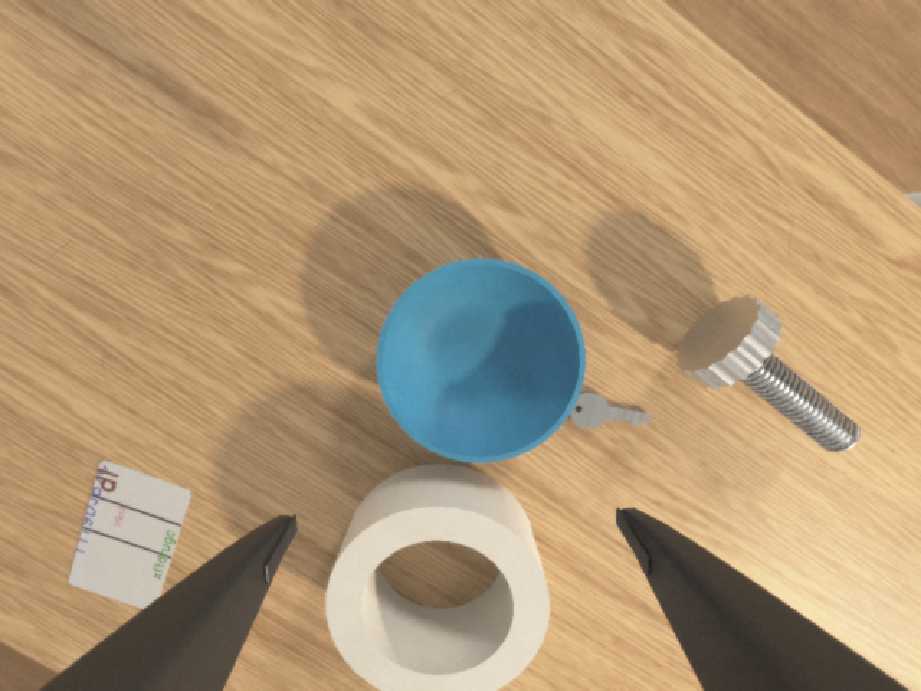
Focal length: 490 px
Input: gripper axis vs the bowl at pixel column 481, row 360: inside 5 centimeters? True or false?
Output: True.
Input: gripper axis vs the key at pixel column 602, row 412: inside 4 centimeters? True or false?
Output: False.
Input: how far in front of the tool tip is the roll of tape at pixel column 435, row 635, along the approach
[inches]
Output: About 3.7 inches along the axis.
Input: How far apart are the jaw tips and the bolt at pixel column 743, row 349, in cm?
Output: Close to 15.1 centimeters.
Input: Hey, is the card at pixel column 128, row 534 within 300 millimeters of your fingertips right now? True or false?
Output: True.
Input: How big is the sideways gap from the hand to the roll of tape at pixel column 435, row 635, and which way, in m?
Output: Roughly 0.010 meters left for the roll of tape at pixel column 435, row 635.
